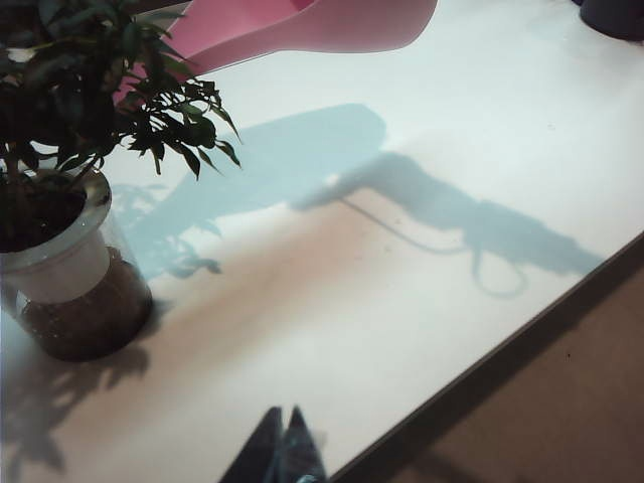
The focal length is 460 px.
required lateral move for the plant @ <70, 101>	left
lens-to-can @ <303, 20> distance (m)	0.362
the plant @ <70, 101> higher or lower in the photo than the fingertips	higher
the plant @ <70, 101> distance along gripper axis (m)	0.154
